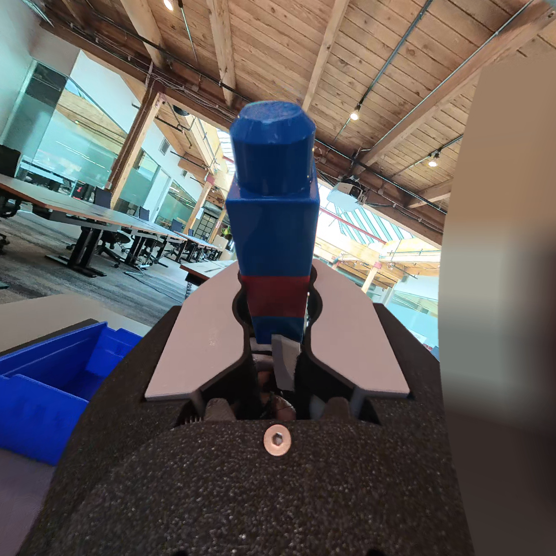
Q: What distance separates point (62, 12) from the camera?
A: About 3.68 m.
Q: What distance separates point (300, 386) from the camera?
A: About 0.16 m.
Q: What distance separates point (103, 41) from the camera?
A: About 3.77 m.
Q: What distance separates point (30, 174) from the camera?
A: About 4.23 m.
Q: What distance separates point (321, 30) from the camera?
A: About 2.37 m.
Q: What distance separates point (49, 241) from the camera?
A: About 3.30 m.
Q: Tell me how far into the scene point (299, 356) sits, measured from the camera.
A: About 0.15 m.
